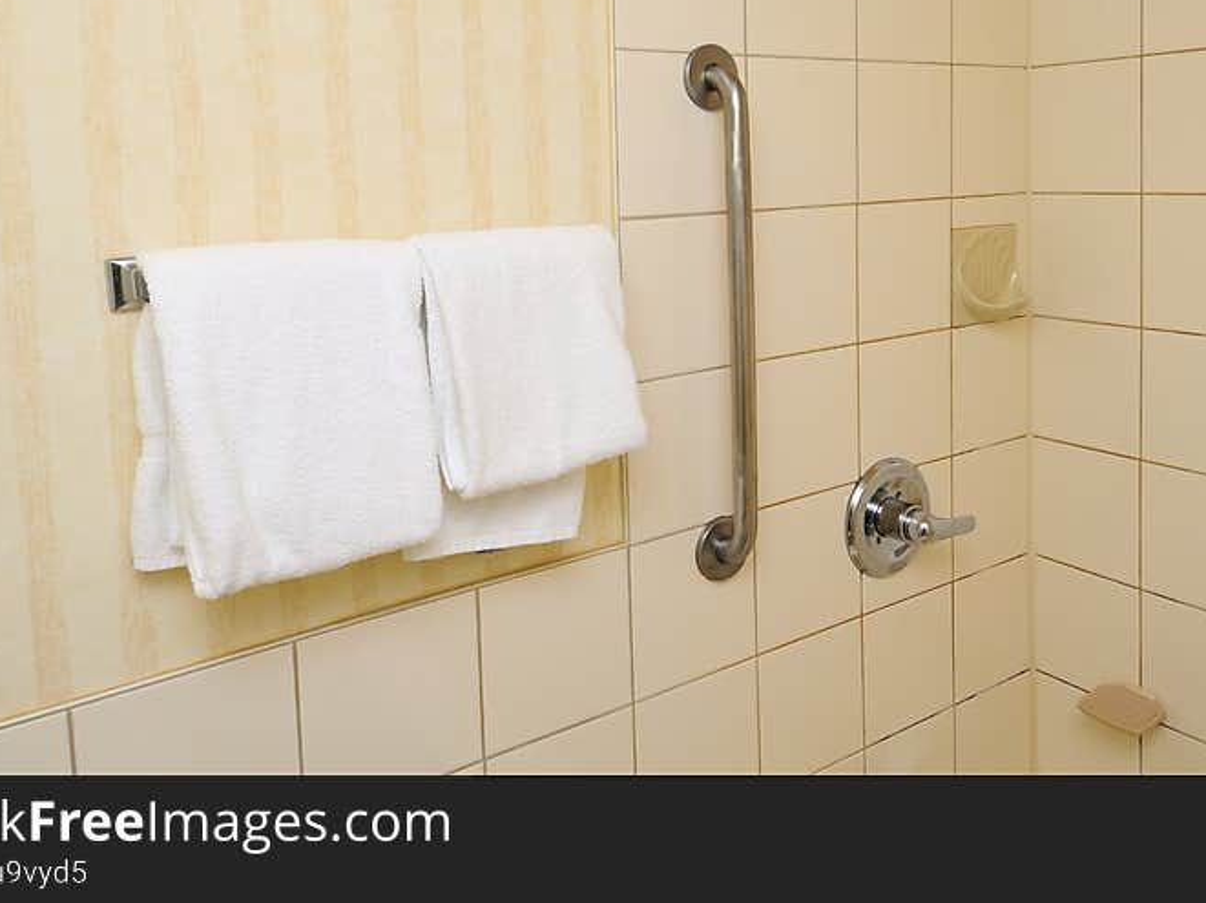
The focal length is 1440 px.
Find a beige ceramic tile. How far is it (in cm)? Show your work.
Location: (197, 723)
Opposite edges: (73, 741), (294, 706)
Apparent size = √((294 - 73)² + (741 - 706)²) = 224 px
Physical size ≈ 21.3 cm
Distance from the camera = focal length × physical size / apparent size = 1440 × 21.3 / 224 = 136.9 cm
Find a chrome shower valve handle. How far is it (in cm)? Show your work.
Location: (894, 518)
Opposite edges: (854, 566), (924, 478)
Apparent size = √((924 - 854)² + (566 - 478)²) = 112 px
Physical size ≈ 14.7 cm
Distance from the camera = focal length × physical size / apparent size = 1440 × 14.7 / 112 = 189.0 cm
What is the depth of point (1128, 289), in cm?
195.1
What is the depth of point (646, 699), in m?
1.664
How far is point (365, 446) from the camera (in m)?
1.326
